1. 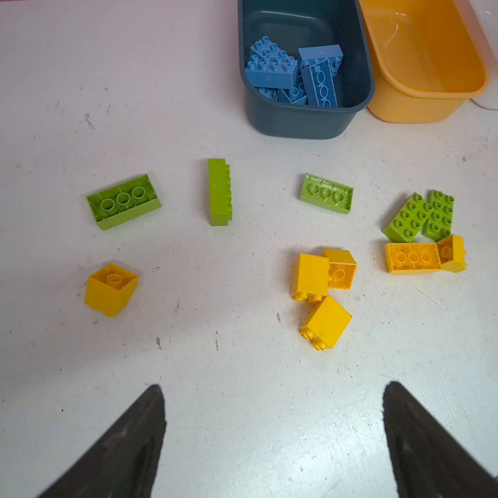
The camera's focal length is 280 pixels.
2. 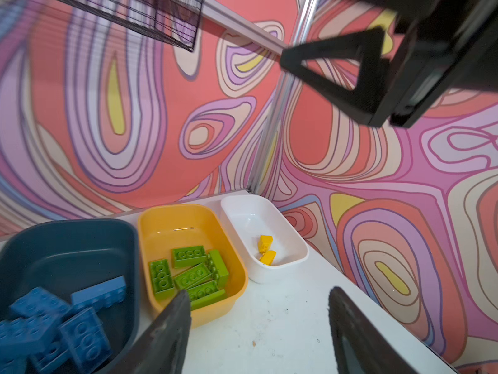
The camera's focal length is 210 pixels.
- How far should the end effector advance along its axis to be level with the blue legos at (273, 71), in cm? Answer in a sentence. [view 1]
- Along the tool axis, the blue legos at (273, 71) sits beyond the tool tip by 34.4 centimeters.
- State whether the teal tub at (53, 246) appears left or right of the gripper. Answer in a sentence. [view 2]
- The side of the gripper that the teal tub at (53, 246) is on is the left.
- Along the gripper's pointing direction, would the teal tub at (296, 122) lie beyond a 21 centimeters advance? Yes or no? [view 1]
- Yes
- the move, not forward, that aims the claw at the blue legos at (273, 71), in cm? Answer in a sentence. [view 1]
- Getting the TCP in line with the blue legos at (273, 71) takes 0.8 centimeters right and 11.2 centimeters up.
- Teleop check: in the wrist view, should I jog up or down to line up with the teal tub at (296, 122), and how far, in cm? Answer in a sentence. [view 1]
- Viewed through the wrist-mounted camera, the teal tub at (296, 122) is displaced vertically from the gripper's boresight by 5.9 centimeters up.
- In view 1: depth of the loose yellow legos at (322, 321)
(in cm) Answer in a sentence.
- The camera sees the loose yellow legos at (322, 321) at a depth of 27.5 centimeters.
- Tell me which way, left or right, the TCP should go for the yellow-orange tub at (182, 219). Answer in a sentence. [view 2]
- The lateral correction needed for the yellow-orange tub at (182, 219) is to the left.
